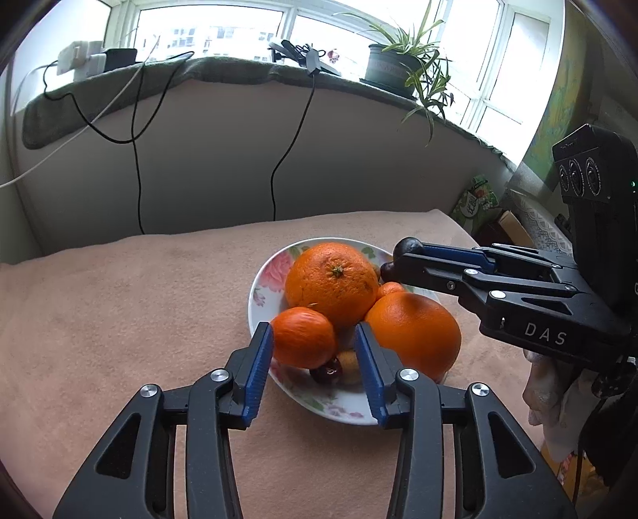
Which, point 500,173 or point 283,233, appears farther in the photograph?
point 500,173

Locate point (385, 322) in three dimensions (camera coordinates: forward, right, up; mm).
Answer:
(154, 47, -37)

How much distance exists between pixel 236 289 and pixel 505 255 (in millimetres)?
219

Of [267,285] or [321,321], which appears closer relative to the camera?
[321,321]

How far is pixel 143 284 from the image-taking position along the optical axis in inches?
7.39

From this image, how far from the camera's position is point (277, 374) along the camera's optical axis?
141 millimetres

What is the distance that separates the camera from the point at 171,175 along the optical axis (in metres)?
0.311

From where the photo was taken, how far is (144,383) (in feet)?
0.434

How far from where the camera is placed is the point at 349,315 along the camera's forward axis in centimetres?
17.2

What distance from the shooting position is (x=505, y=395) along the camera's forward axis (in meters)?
0.178

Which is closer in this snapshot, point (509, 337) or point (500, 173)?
point (509, 337)

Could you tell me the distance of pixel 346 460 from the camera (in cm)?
12.8

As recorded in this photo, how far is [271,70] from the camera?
27.0 centimetres

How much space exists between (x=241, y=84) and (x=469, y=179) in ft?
2.542

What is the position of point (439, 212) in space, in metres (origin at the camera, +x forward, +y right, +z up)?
(0.454, 0.260, 0.109)

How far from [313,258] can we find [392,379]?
11.9 centimetres

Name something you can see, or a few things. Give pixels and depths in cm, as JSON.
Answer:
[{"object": "white floral plate", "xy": [259, 288], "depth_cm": 18.6}, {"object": "small tangerine", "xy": [303, 337], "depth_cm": 12.9}, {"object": "potted plant", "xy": [393, 68], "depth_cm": 38.1}, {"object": "pink cloth-covered table", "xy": [120, 300], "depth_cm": 16.9}]

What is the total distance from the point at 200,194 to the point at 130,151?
0.142m
